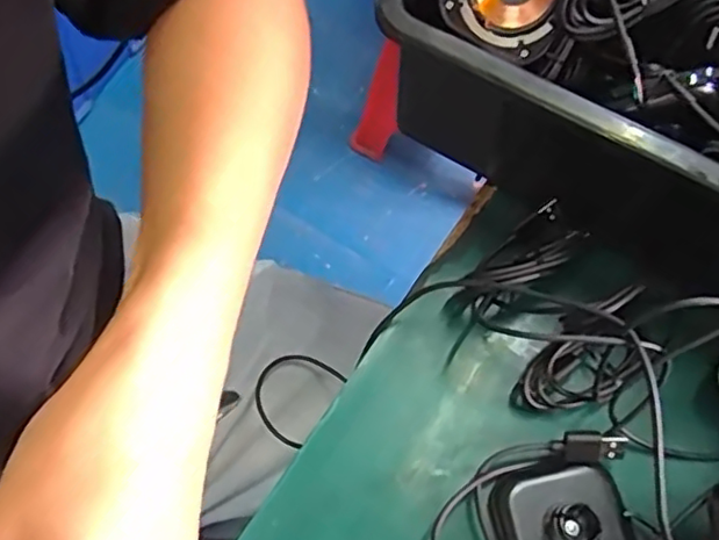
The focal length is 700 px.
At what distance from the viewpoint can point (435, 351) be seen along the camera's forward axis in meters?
0.36

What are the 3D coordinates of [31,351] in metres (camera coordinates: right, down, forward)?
(-0.180, 0.045, 0.382)

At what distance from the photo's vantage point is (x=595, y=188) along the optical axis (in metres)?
0.36

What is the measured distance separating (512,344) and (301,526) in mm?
138

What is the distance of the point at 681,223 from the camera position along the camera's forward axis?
341mm

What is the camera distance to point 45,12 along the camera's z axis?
288 millimetres

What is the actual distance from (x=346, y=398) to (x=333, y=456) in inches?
1.13

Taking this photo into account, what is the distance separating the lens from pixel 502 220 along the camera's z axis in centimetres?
38.8

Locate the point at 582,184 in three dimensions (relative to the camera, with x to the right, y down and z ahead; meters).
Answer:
(0.113, -0.043, 0.358)

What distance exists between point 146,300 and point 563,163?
0.733ft

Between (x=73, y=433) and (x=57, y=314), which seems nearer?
(x=73, y=433)

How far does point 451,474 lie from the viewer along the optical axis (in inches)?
12.86

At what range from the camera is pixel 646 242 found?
1.180ft

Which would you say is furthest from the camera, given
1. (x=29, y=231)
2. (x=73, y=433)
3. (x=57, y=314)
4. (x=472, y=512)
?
(x=57, y=314)

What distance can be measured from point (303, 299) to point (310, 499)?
0.622 feet

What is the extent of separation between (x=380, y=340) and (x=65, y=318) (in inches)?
7.34

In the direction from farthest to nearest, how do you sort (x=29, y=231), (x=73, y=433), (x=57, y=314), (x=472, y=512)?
1. (x=57, y=314)
2. (x=29, y=231)
3. (x=472, y=512)
4. (x=73, y=433)

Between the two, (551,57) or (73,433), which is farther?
(551,57)

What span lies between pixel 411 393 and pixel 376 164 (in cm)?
100.9

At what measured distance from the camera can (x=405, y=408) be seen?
34.2 cm

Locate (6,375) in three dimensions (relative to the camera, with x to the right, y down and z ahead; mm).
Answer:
(-188, 57, 370)

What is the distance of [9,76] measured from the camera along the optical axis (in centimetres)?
29.5

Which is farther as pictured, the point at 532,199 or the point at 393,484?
the point at 532,199
